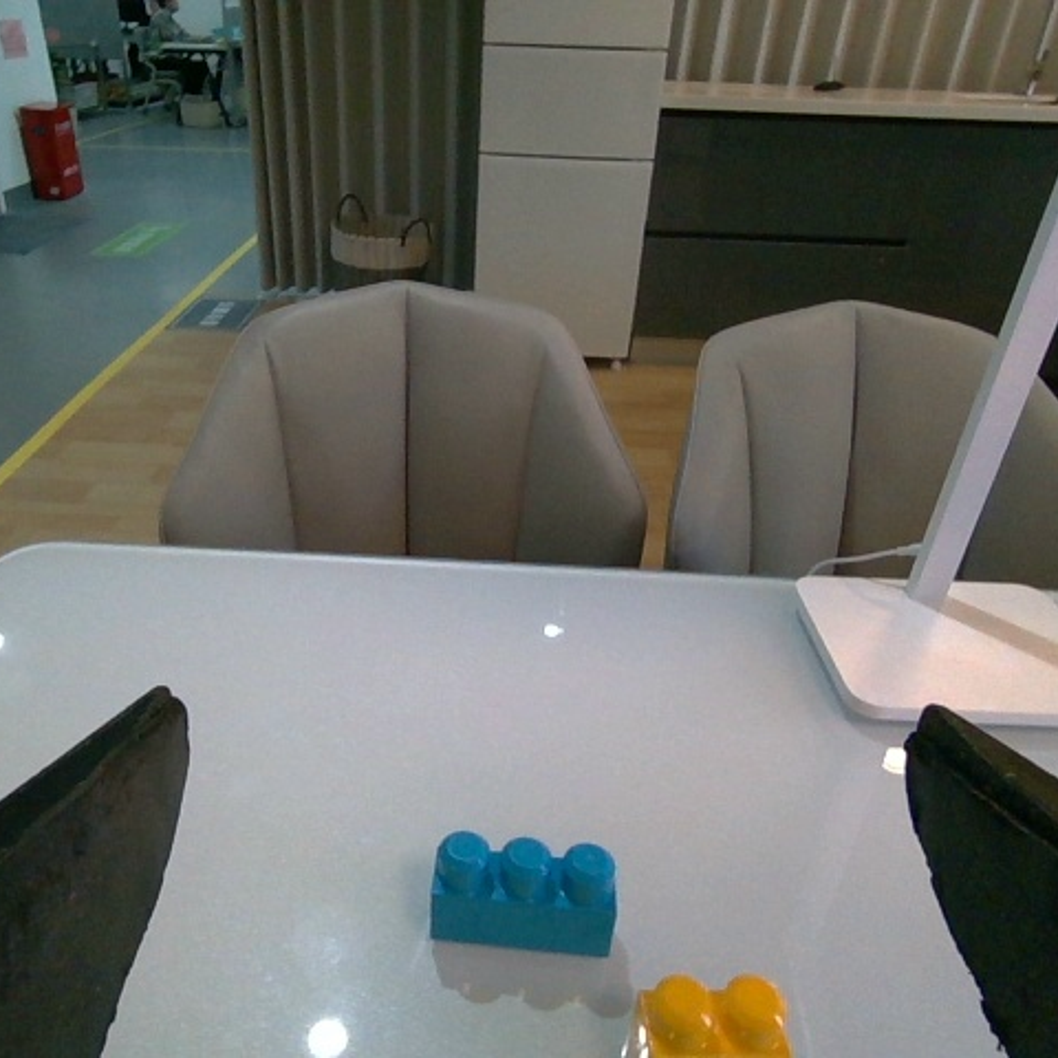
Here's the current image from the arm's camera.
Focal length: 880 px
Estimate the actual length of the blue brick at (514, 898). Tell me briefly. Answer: Measured end to end, the blue brick at (514, 898) is approximately 3.7 in.
